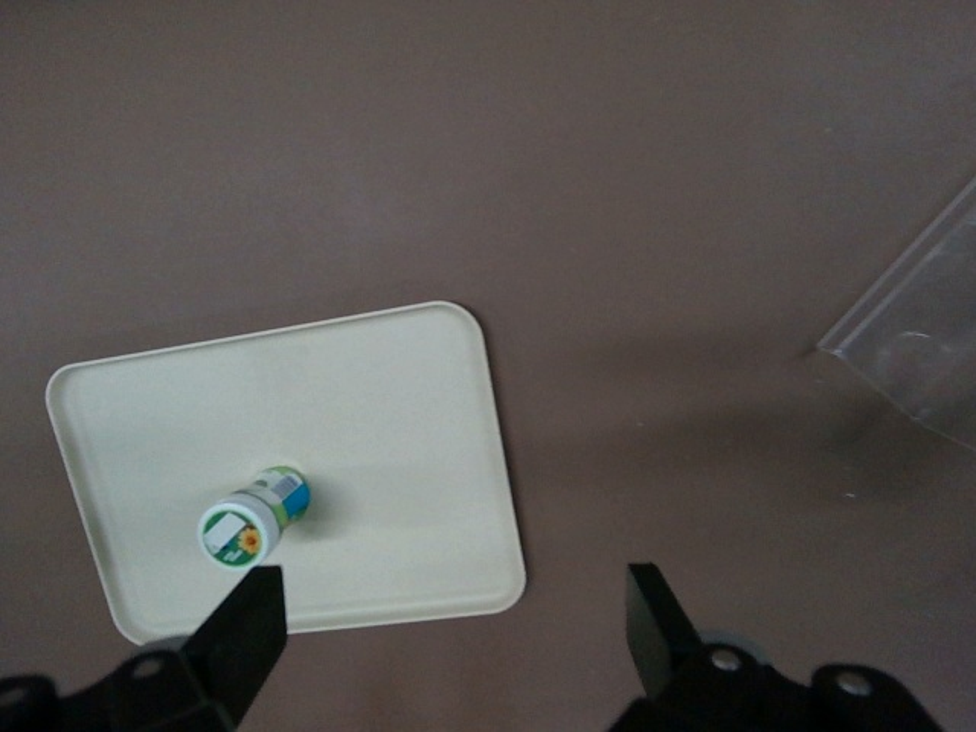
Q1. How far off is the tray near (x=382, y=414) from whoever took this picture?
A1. 48.7 cm

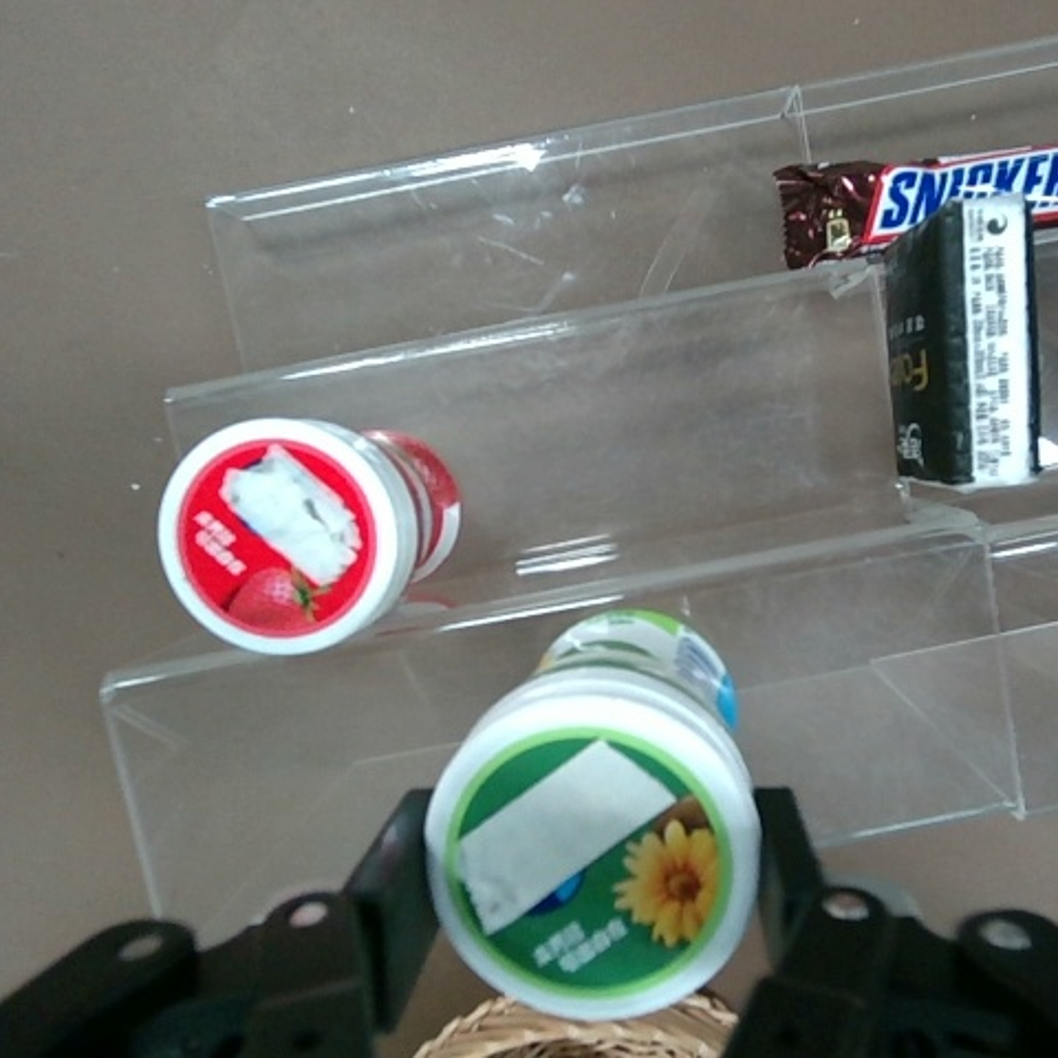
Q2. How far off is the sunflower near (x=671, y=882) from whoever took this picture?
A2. 13.2 cm

